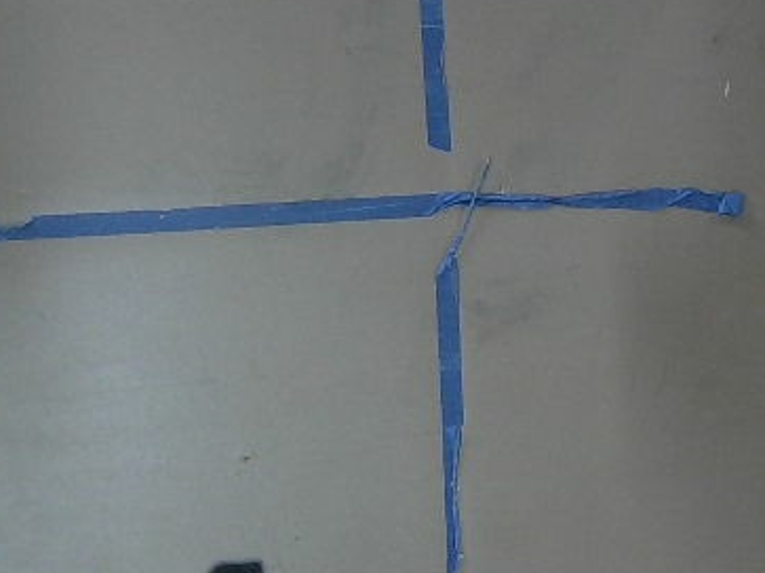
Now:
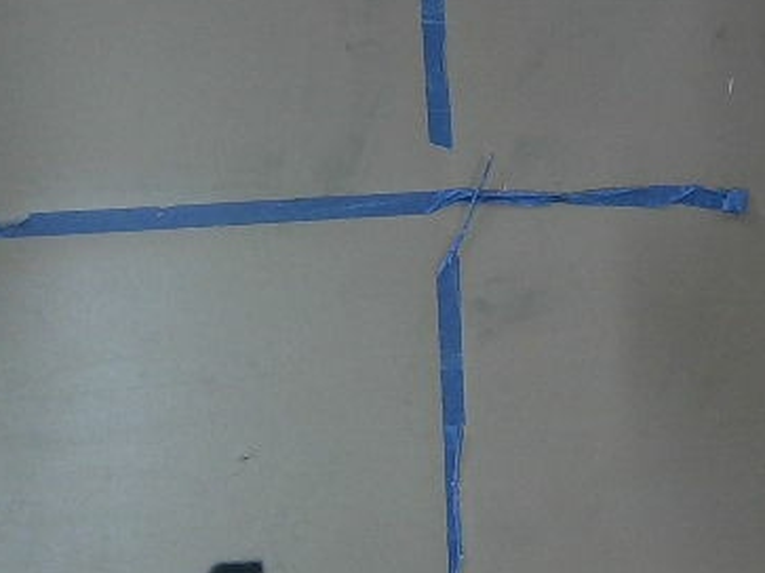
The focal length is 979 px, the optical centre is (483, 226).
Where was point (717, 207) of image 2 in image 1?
[713, 210]
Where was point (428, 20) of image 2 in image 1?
[428, 24]
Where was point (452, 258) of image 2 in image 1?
[451, 260]
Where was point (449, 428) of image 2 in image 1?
[448, 429]
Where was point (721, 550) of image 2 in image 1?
[718, 551]
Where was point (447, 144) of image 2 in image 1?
[446, 147]
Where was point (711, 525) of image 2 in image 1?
[708, 526]
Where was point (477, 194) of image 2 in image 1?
[476, 197]
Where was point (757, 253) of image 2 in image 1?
[754, 256]
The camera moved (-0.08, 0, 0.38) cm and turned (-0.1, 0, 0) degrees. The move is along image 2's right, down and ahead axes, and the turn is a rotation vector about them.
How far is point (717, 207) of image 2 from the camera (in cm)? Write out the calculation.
Match in image 1: (713, 210)
Lens distortion: small
Corrected for the turn = (713, 210) rotated by (0.1, 0, 0) degrees = (713, 208)
Disparity in x = 713 - 717 = -4 px, too small to triangulate
Estimated depth ≈ 43.3 cm
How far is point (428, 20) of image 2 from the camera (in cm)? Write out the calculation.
Match in image 1: (428, 24)
Lens distortion: small
Corrected for the turn = (428, 24) rotated by (0.1, 0, 0) degrees = (428, 22)
Disparity in y = 22 - 20 = 2 px, too small to triangulate
Estimated depth ≈ 41.0 cm
